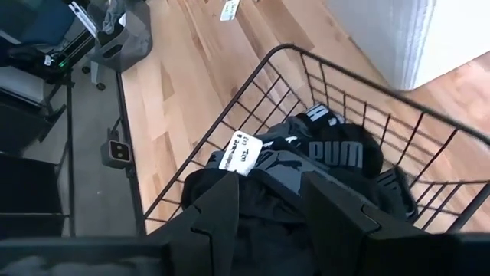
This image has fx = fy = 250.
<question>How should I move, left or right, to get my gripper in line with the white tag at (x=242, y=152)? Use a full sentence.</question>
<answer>To line up with the white tag at (x=242, y=152), the gripper must shift left.</answer>
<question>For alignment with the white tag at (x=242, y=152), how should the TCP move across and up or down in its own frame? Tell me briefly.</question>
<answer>It's 2.0 cm left and 5.6 cm down.</answer>
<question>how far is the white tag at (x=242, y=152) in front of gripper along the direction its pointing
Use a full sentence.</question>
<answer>Along where the gripper points, the separation between its tips and the white tag at (x=242, y=152) is 15.7 cm.</answer>
